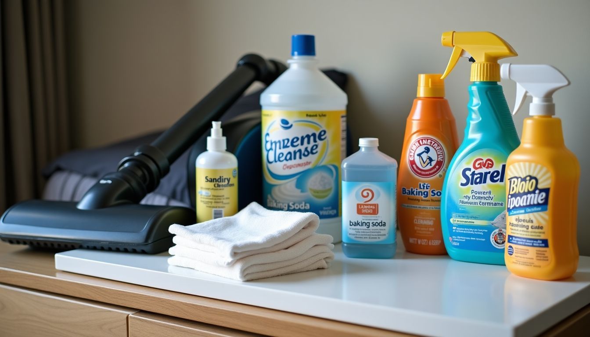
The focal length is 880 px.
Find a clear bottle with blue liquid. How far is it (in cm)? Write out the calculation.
Pixel: (368, 202)
Edges: (368, 138), (368, 257)
Apparent size = 257 − 138 = 119 px
True size ≈ 14.7 cm
Depth = focal length × true size ÷ apparent size = 880 × 14.7 ÷ 119 = 108.7 cm
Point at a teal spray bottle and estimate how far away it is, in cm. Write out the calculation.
Pixel: (480, 155)
Edges: (474, 261), (485, 33)
Apparent size = √((485 − 474)² + (261 − 33)²) = 228 px
True size ≈ 27.4 cm
Depth = focal length × true size ÷ apparent size = 880 × 27.4 ÷ 228 = 105.8 cm
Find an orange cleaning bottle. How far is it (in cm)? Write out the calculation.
Pixel: (425, 166)
Edges: (418, 252), (432, 73)
Apparent size = √((432 − 418)² + (252 − 73)²) = 180 px
True size ≈ 22.7 cm
Depth = focal length × true size ÷ apparent size = 880 × 22.7 ÷ 180 = 111.0 cm
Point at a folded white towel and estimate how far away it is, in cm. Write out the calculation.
Pixel: (262, 269)
Edges: (169, 263), (333, 258)
Apparent size = √((333 − 169)² + (263 − 258)²) = 164 px
True size ≈ 18.8 cm
Depth = focal length × true size ÷ apparent size = 880 × 18.8 ÷ 164 = 100.9 cm
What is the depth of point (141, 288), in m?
1.03
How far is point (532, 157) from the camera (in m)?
0.97
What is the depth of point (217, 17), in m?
1.60
